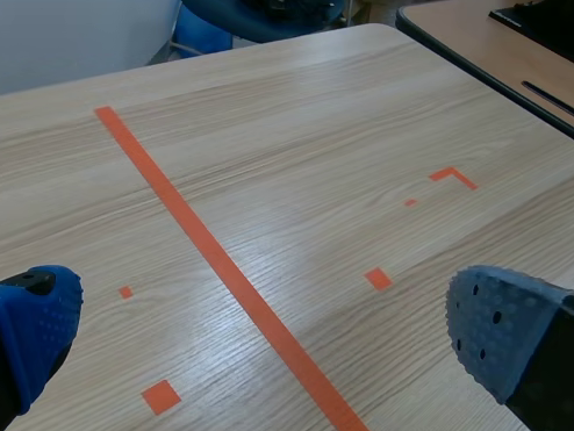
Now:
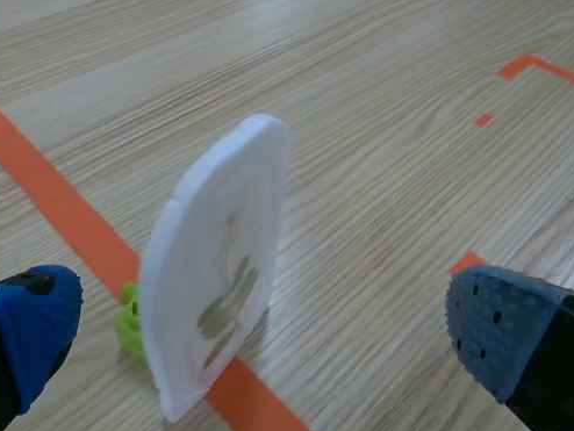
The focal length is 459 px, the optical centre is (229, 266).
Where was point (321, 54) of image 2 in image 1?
[328, 147]
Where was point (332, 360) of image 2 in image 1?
[299, 301]
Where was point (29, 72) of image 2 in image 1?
[162, 132]
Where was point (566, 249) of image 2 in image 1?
[428, 276]
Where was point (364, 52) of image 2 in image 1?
[353, 150]
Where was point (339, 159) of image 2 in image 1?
[324, 211]
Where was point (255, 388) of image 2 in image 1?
[262, 305]
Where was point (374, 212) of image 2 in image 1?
[335, 240]
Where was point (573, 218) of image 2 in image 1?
[438, 262]
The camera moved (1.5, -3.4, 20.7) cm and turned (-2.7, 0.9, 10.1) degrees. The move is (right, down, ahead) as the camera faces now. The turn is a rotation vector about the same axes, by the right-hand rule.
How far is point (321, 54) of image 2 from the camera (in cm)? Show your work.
In image 1: (328, 147)
Lens distortion: small
Corrected for the turn = (328, 147) rotated by (2.7, -0.9, -10.1) degrees = (297, 109)
Shift in y = 109 - 54 = 55 px
Pixels from centre = 109 - 266 = -157 px
Depth = (focal length × move down - pixels from centre × move ahead) / shift = (459 × (-3.4) - (-157) × 20.7) / 55 = (-1560.6 - (-3249.9)) / 55 = 1689.3 / 55 = 30.7 cm
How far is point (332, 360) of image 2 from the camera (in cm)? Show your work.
In image 1: (299, 301)
Lens distortion: small
Corrected for the turn = (299, 301) rotated by (2.7, -0.9, -10.1) degrees = (295, 267)
Shift in y = 267 - 360 = -93 px
Pixels from centre = 267 - 266 = 1 px
Depth = (focal length × move down - pixels from centre × move ahead) / shift = (459 × (-3.4) - 1 × 20.7) / (-93) = (-1560.6 - 20.7) / (-93) = -1581.3 / (-93) = 17.0 cm
